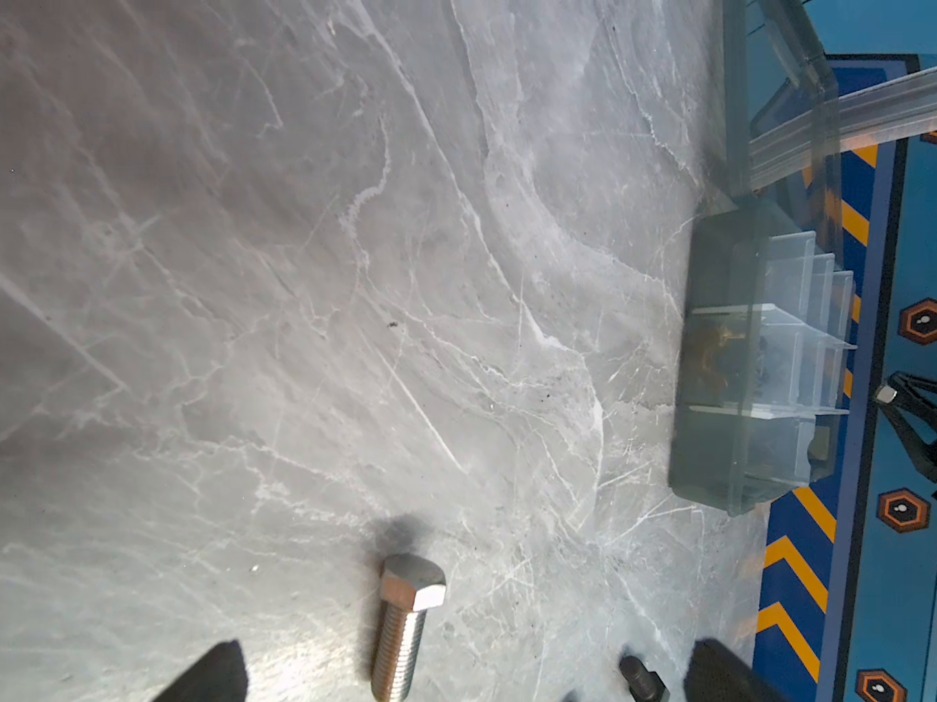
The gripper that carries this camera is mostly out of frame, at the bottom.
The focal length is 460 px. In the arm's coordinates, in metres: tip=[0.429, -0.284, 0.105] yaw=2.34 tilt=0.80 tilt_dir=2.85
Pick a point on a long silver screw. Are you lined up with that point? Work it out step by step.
Long silver screw: at (407, 637)
Going straight down, the gripper lands at: (289, 542)
Error right in the image ≈ 0.037 m
Error up in the image ≈ -0.040 m
Image right, in the arm's axes = (cos(yaw), sin(yaw)) = (cos(2.34), sin(2.34)) = (-0.696, 0.718)
Image up, in the arm's axes = (-sin(yaw), cos(yaw)) = (-0.718, -0.696)
Move = error right × image right + error up × image up = 0.037 × (-0.696, 0.718) + (-0.040) × (-0.718, -0.696) = (0.003, 0.054) m
Goal = tip + move = (0.429, -0.284) + (0.003, 0.054) = (0.432, -0.230) m
Distance to move = √(0.003² + 0.054²) = 0.054 m
Lined up (within 0.02 m)? 0.054 ≥ 0.02, so no
